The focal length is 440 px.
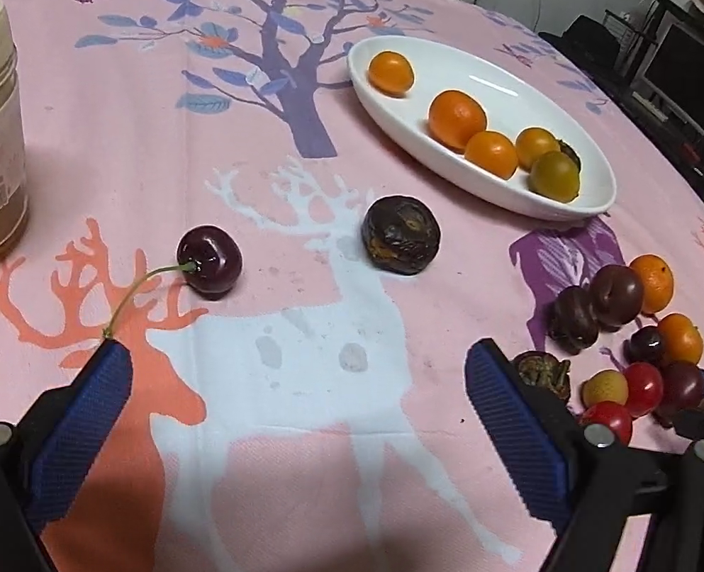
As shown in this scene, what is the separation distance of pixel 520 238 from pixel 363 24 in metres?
0.339

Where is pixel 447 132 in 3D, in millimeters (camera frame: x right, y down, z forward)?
(72, -109, 299)

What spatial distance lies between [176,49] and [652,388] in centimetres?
42.4

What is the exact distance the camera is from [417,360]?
20.0 cm

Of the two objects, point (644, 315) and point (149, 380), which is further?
point (644, 315)

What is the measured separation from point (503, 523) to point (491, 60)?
21.99 inches

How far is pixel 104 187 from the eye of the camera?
0.648 feet

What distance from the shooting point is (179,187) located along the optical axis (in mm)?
216

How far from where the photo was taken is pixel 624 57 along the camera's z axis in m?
1.269

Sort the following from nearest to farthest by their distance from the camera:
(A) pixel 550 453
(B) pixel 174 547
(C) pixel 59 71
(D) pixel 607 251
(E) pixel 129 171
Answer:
1. (A) pixel 550 453
2. (B) pixel 174 547
3. (E) pixel 129 171
4. (C) pixel 59 71
5. (D) pixel 607 251

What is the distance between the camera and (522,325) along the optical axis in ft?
0.769

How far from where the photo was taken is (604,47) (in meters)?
1.064

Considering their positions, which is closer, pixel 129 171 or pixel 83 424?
pixel 83 424

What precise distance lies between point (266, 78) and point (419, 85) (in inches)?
5.78

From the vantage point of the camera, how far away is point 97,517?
0.376 feet

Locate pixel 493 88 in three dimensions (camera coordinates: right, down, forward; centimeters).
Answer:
(15.8, -20.5, 41.8)

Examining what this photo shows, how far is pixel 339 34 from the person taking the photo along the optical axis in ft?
1.364

